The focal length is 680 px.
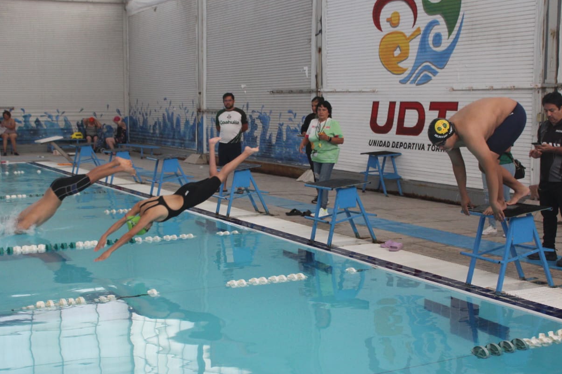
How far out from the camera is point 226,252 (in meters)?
7.50

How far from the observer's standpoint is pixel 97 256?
7416mm

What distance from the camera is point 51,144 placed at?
21.6 meters

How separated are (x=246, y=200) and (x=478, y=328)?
22.8 ft

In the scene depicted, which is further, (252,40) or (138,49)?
(138,49)

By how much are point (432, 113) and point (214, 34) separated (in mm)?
8549

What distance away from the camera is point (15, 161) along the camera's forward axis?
62.0 feet

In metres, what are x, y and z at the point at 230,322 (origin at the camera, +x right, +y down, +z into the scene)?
(-0.38, 1.00, 5.00)

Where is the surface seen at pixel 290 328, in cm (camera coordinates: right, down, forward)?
(7, 102, 489)

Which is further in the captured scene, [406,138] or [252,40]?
[252,40]

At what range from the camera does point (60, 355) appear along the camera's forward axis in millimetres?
4297

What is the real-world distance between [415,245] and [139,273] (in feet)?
10.3

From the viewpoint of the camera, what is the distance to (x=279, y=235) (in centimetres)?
832

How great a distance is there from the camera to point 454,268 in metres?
6.54

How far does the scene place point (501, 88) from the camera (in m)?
10.1

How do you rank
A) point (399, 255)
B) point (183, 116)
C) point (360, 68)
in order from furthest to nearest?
point (183, 116) → point (360, 68) → point (399, 255)

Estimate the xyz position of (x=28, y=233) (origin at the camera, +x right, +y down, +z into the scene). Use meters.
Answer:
(-2.95, 0.54, 7.90)

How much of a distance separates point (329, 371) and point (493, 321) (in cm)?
160

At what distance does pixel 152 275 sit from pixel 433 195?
632 cm

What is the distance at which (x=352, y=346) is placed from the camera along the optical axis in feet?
14.8

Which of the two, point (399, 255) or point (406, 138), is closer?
point (399, 255)

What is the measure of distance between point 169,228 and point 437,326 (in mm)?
4924

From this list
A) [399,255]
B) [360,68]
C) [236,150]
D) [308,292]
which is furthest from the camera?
[360,68]
